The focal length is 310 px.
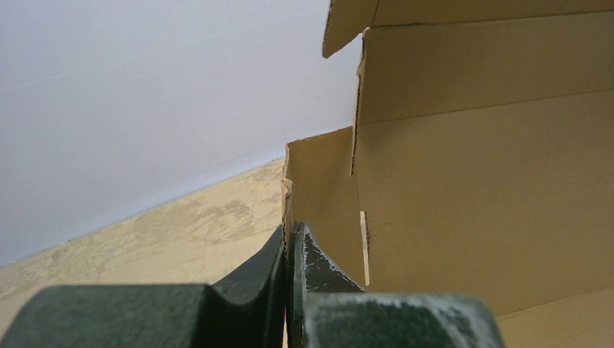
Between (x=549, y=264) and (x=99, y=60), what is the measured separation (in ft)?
2.028

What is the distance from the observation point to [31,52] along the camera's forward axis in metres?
0.431

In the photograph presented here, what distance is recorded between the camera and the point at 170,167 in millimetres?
567

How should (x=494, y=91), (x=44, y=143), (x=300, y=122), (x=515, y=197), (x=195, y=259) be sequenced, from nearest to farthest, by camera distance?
(x=494, y=91)
(x=515, y=197)
(x=195, y=259)
(x=44, y=143)
(x=300, y=122)

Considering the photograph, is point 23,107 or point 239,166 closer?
point 23,107

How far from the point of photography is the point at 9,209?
19.24 inches

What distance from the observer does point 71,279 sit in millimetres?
431

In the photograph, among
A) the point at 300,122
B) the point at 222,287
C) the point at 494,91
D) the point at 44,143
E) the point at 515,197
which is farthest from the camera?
the point at 300,122

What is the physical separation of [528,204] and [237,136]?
0.481 m

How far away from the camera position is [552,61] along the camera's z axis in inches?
8.77

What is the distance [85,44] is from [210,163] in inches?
10.25

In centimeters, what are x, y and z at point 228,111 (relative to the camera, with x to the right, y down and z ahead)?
(-15.4, -12.0, 57.2)

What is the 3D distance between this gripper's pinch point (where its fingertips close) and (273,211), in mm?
336

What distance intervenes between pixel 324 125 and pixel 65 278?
1.671 feet

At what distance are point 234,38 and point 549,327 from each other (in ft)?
1.849

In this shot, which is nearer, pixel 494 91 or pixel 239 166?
pixel 494 91

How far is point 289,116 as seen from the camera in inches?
24.64

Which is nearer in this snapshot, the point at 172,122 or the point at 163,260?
the point at 163,260

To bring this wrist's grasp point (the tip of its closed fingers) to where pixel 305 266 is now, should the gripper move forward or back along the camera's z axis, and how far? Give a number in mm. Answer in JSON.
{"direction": "back", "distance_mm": 52}

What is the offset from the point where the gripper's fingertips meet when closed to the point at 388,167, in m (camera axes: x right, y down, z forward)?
(0.064, -0.031, 0.081)

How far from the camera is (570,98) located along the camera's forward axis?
25.1 cm

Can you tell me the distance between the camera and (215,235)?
0.454m

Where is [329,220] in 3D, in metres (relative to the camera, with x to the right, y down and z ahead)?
(0.012, 0.031, 0.217)

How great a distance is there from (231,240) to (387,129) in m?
0.299

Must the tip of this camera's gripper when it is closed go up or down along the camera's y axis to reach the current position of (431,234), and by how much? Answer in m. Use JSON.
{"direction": "down", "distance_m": 0.021}

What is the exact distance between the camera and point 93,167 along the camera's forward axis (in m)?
0.514

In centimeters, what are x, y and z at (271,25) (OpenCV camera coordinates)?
(-7.1, -26.8, 54.8)
